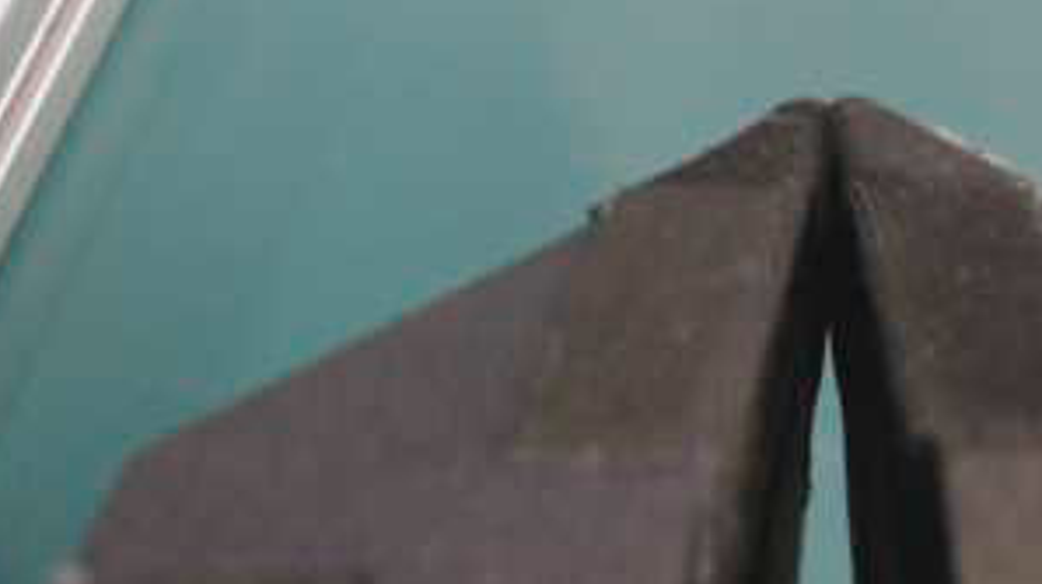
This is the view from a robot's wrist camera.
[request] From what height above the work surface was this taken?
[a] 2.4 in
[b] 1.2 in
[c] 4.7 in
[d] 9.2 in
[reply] d
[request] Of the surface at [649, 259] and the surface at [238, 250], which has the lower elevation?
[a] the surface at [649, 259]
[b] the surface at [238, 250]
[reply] b
